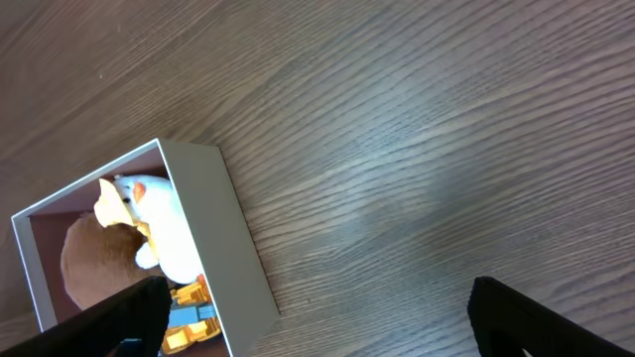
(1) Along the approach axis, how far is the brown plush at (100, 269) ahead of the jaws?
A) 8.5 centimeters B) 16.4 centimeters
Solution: B
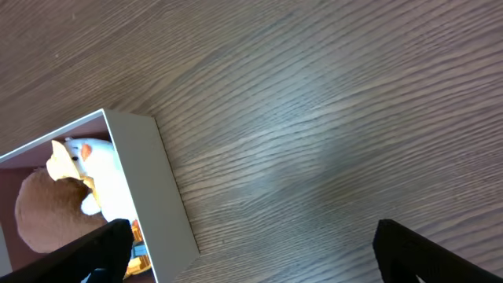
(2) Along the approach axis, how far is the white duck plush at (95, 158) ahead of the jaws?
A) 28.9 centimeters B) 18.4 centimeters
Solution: B
